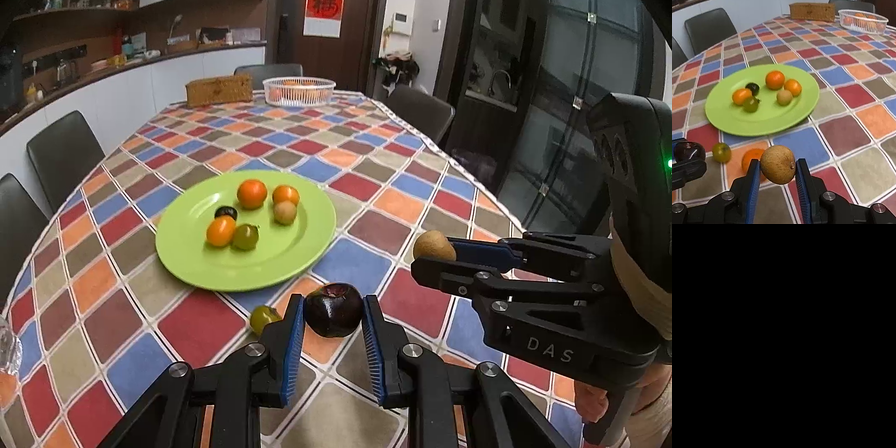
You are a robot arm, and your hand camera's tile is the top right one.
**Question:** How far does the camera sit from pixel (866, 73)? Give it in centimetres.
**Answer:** 38.6

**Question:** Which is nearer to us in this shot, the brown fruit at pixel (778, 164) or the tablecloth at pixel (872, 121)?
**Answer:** brown fruit

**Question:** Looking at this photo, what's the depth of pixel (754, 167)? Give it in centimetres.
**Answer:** 10.4

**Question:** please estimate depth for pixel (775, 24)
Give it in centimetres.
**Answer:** 84.3

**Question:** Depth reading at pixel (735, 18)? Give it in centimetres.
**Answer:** 128.9

